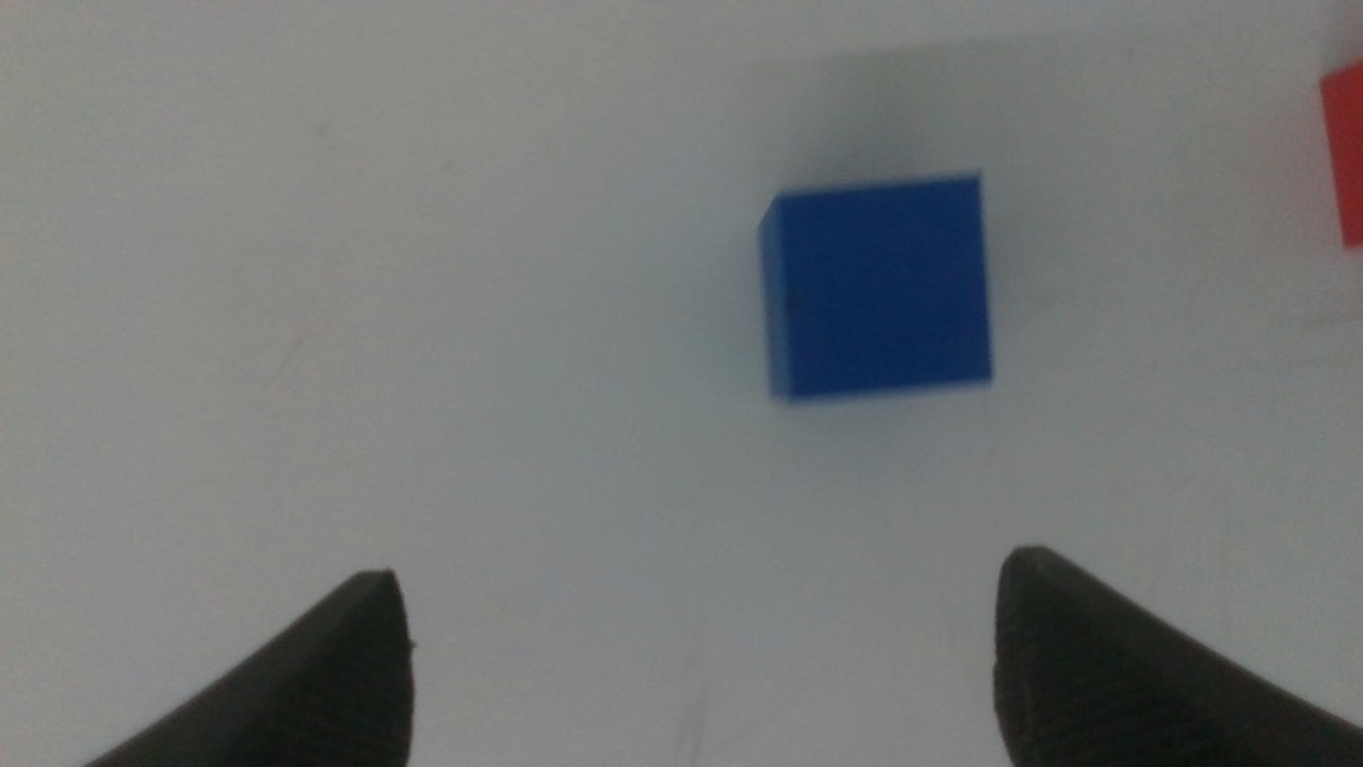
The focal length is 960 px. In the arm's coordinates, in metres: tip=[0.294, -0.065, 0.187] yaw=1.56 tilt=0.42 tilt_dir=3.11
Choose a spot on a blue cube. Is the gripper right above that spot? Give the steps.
Blue cube: at (874, 248)
Going straight down, the gripper lands at: (701, 506)
Offset right in the picture ≈ 0.043 m
Offset up in the picture ≈ 0.064 m
Picture right, in the arm's axes = (cos(yaw), sin(yaw)) = (cos(1.56), sin(1.56)) = (0.011, 1.000)
Picture up, in the arm's axes = (-sin(yaw), cos(yaw)) = (-1.000, 0.011)
Move = offset right × picture right + offset up × picture up = 0.043 × (0.011, 1.000) + 0.064 × (-1.000, 0.011) = (-0.064, 0.044) m
Target = tip + move = (0.294, -0.065) + (-0.064, 0.044) = (0.230, -0.021) m
Length of the move = √((-0.064)² + 0.044²) = 0.078 m
Lined up (within 0.02 m)? 0.078 ≥ 0.02, so no
